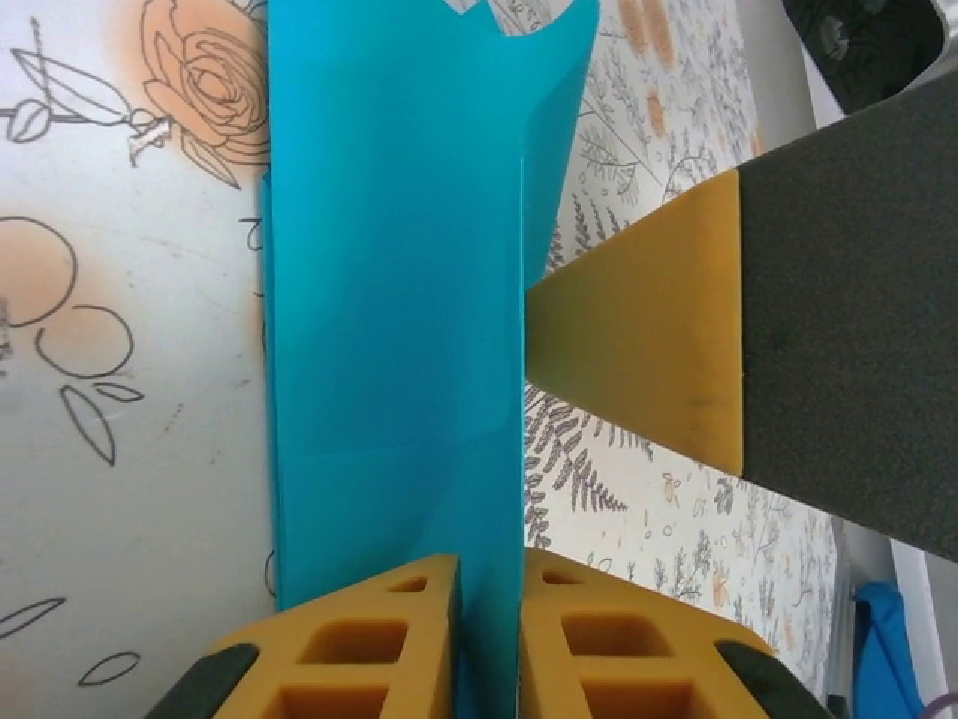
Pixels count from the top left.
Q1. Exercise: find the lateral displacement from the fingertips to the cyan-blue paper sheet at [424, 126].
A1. 1.2 centimeters to the left.

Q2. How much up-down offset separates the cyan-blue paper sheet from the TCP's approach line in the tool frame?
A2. 6.4 centimeters up.

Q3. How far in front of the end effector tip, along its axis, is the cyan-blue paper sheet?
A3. 5.0 centimeters.

